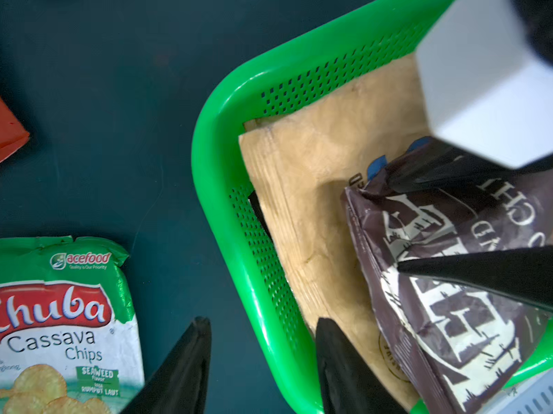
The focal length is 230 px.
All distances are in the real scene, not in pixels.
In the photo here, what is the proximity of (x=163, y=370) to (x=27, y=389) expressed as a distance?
0.33 meters

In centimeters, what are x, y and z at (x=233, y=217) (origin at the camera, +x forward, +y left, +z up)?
(16.1, 3.0, -0.7)

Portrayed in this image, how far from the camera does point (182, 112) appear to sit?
0.778 ft

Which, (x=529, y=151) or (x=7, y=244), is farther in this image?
(x=7, y=244)

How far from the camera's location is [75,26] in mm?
222

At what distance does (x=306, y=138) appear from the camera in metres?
0.13

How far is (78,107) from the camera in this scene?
0.751 feet

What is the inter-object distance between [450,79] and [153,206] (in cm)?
25.7

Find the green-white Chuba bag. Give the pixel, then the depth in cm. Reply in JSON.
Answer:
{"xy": [51, 322], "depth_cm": 23.2}

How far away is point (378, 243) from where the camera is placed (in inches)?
5.21

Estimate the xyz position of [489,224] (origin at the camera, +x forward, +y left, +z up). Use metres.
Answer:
(0.127, -0.111, -0.008)

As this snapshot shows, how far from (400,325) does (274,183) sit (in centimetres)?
10.3

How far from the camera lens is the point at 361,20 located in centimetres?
15.3

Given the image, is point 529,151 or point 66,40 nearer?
point 529,151

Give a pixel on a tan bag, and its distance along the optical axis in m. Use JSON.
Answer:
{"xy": [312, 215], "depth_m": 0.142}

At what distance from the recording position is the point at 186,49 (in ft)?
0.76

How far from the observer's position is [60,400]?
24.7 centimetres

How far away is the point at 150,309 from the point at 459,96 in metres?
0.30

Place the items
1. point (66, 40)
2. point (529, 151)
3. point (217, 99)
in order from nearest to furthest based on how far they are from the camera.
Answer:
1. point (529, 151)
2. point (217, 99)
3. point (66, 40)
